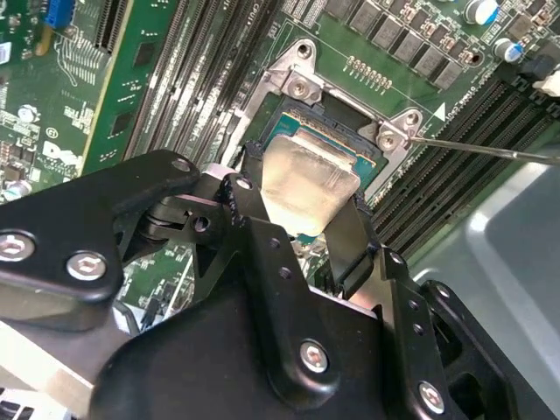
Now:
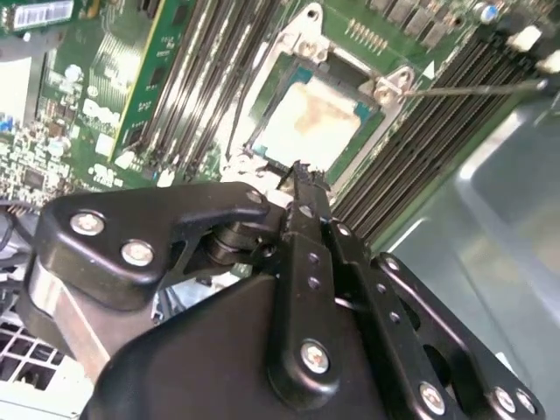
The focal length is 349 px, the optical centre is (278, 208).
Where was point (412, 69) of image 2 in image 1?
[420, 111]
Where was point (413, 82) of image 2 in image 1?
[421, 125]
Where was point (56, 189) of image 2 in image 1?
hidden
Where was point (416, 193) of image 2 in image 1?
[422, 242]
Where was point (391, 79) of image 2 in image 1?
[396, 121]
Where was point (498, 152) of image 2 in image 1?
[517, 202]
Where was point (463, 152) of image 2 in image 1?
[476, 200]
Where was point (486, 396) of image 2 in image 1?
on the gripper
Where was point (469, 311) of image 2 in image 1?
hidden
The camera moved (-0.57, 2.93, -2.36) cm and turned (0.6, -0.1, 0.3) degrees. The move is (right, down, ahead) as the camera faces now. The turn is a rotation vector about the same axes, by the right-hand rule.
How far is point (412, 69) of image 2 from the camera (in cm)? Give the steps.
Match in image 1: (420, 111)
Lens distortion: small
Corrected for the turn = (420, 111) rotated by (-0.6, 0.1, -0.3) degrees = (420, 114)
Disparity in y = 114 - 69 = 45 px
Pixels from centre = 114 - 208 = -94 px
Depth = (focal length * move down - pixels from centre * move ahead) / disparity = (349 * 2.93 - (-94) * (-2.36)) / 45 = (1022.57 - 221.84) / 45 = 800.73 / 45 = 17.8 cm
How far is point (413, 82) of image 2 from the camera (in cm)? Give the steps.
Match in image 1: (421, 125)
Lens distortion: small
Corrected for the turn = (421, 125) rotated by (-0.6, 0.1, -0.3) degrees = (421, 128)
Disparity in y = 128 - 82 = 46 px
Pixels from centre = 128 - 208 = -80 px
Depth = (focal length * move down - pixels from centre * move ahead) / disparity = (349 * 2.93 - (-80) * (-2.36)) / 46 = (1022.57 - 188.8) / 46 = 833.77 / 46 = 18.1 cm
